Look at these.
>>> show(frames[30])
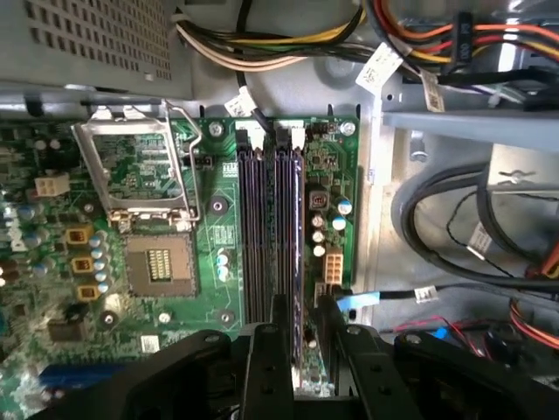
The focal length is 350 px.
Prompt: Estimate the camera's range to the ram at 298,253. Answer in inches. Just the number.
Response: 7.5

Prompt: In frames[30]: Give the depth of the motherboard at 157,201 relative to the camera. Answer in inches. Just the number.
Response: 7.5

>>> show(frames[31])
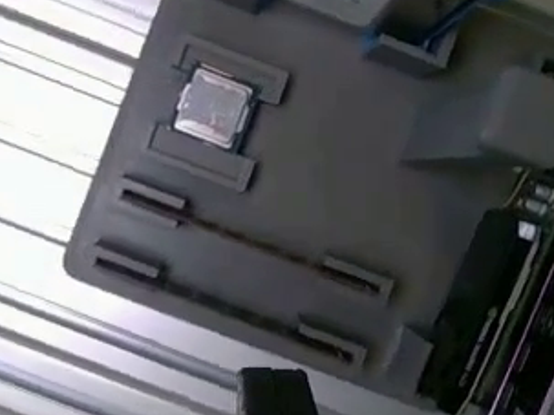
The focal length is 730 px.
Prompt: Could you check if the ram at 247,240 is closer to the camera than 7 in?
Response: No.

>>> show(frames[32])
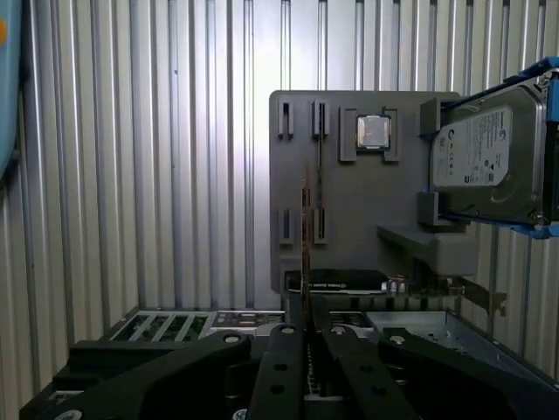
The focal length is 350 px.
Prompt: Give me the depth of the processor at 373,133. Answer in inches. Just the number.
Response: 13.9

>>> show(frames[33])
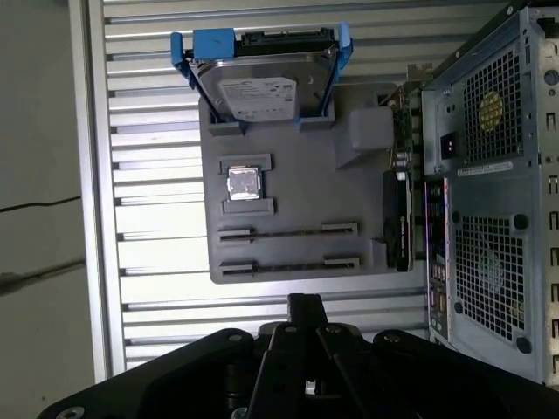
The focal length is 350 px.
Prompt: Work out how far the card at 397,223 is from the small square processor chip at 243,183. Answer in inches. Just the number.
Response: 6.2

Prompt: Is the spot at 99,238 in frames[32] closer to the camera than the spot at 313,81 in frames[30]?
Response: No.

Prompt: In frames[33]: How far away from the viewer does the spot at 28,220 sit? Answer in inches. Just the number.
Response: 43.9

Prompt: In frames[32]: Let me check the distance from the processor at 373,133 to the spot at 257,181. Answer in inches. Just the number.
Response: 5.1

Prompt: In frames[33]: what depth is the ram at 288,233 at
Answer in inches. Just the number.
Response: 14.6

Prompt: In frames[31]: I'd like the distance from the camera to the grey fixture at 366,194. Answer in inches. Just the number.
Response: 14.8

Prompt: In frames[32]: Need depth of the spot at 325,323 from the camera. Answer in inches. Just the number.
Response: 4.9

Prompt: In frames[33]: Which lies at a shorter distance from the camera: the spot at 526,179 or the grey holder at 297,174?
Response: spot at 526,179

